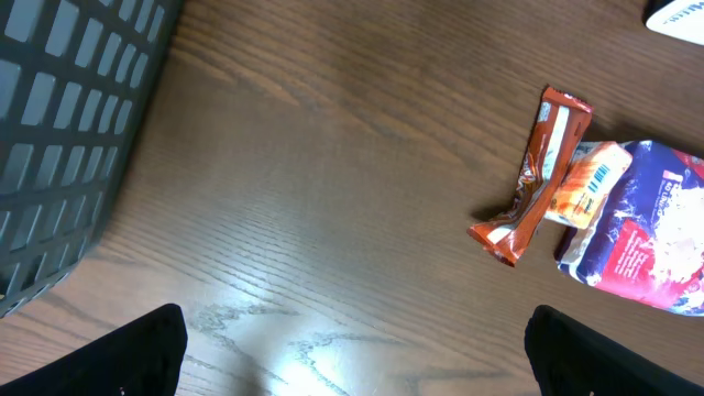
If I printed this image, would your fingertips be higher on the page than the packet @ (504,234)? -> no
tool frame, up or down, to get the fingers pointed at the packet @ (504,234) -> down
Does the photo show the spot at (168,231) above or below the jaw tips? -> above
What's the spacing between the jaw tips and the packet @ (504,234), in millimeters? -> 257
